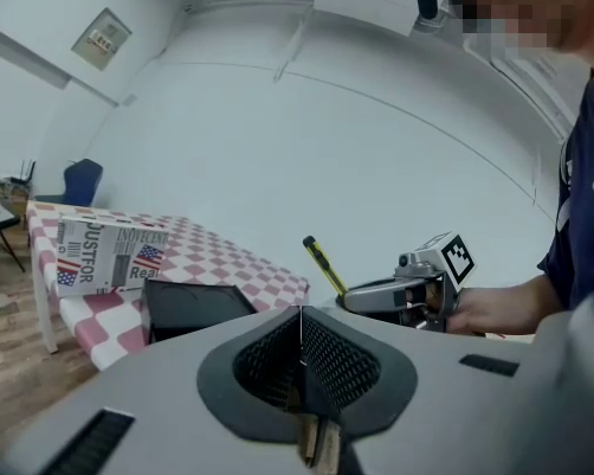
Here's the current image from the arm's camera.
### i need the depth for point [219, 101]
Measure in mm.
approximately 1149 millimetres

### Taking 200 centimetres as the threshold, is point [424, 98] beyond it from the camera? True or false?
false

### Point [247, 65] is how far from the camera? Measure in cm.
approximately 110.8 centimetres

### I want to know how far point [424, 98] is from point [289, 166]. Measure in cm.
approximately 121.7 centimetres

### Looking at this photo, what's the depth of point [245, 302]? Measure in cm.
approximately 46.0 centimetres

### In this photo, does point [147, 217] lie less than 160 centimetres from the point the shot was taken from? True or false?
true

